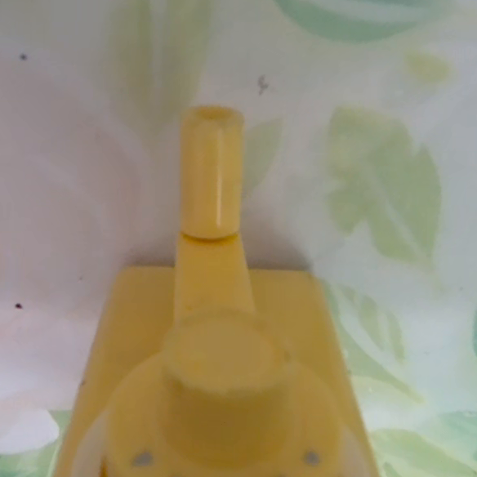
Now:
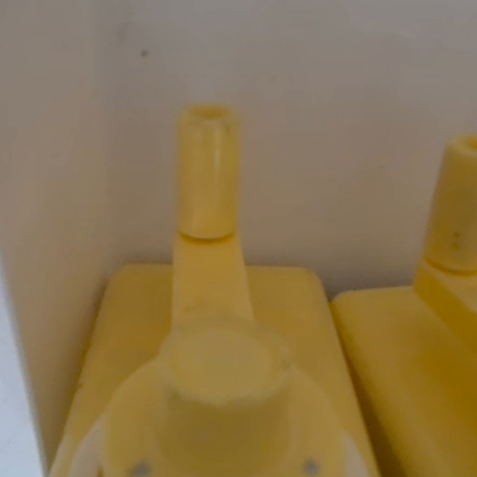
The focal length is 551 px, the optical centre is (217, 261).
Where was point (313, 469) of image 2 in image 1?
moved
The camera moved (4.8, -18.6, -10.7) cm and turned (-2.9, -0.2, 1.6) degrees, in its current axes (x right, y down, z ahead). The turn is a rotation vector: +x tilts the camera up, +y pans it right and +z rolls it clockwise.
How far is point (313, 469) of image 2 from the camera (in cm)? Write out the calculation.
Match in image 1: it moved, so can't triangulate
Depth ~ 5.7 cm
